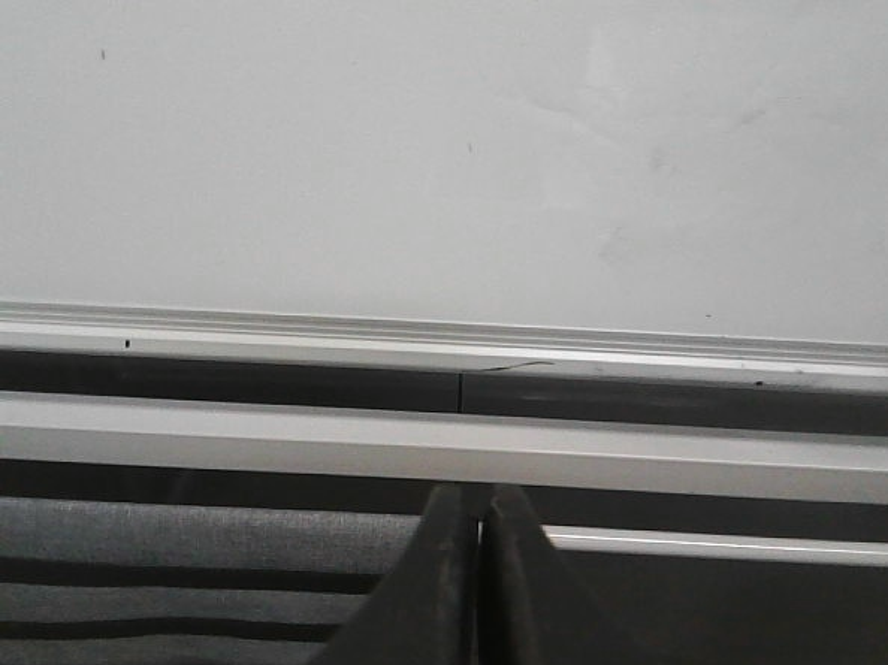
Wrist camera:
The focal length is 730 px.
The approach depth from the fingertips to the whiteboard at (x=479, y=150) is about 12.4 cm.
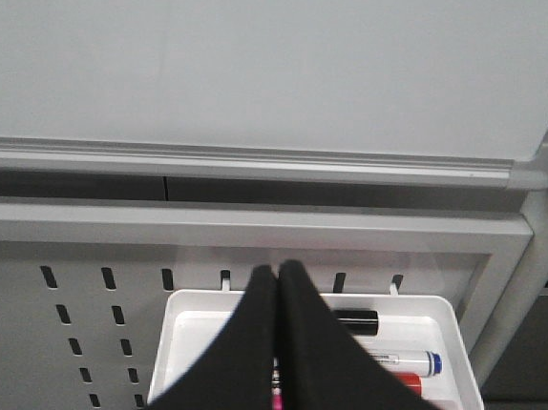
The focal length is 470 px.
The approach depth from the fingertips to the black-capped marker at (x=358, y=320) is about 16.2 cm.
